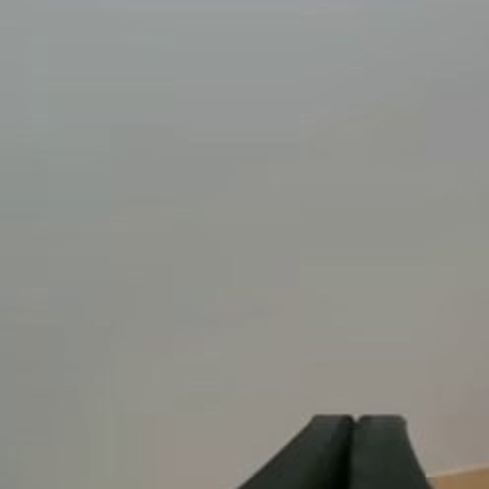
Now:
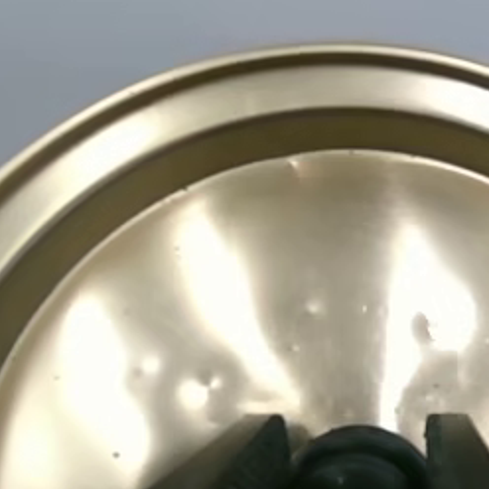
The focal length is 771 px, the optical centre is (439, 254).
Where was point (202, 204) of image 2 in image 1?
out of view
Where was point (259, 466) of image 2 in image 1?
on the gripper
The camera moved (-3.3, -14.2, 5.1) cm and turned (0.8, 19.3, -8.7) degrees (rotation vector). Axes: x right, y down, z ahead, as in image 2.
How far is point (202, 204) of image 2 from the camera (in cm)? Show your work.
In image 1: out of view, so can't triangulate
Depth ≈ 15.0 cm
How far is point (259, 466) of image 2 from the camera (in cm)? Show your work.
In image 1: it moves with the camera, so can't triangulate
Depth ≈ 10.9 cm
